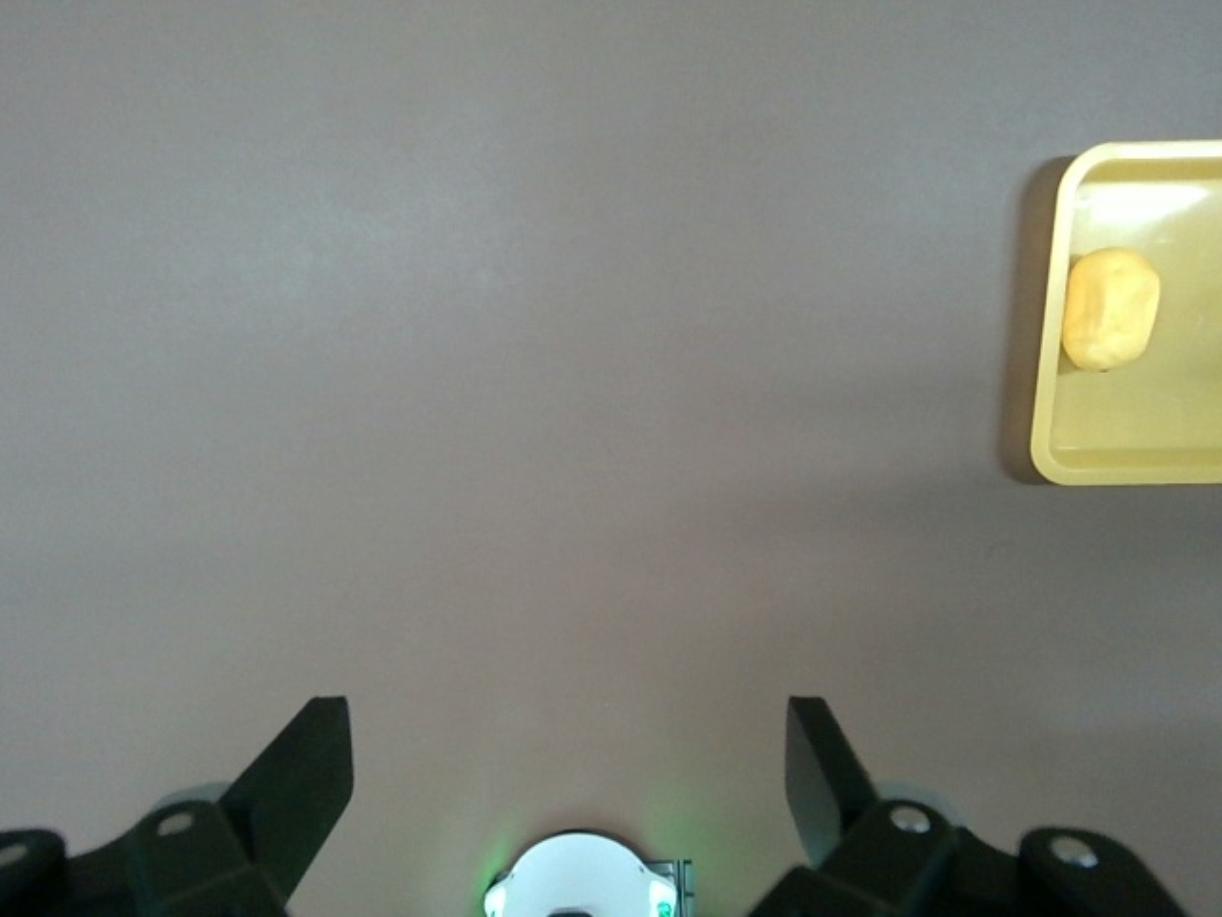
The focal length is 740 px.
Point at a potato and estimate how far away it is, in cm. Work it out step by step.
Location: (1108, 308)
Endpoints: (1103, 370), (1119, 249)
Size in pixels = sqrt((1119 - 1103)^2 + (370 - 249)^2) = 122 px
Physical size: about 9.3 cm
Depth = focal length * physical size / size in pixels = 740 * 9.3 / 122 = 56.4 cm
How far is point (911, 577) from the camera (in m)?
0.653
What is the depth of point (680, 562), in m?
0.656
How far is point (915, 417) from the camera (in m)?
0.622
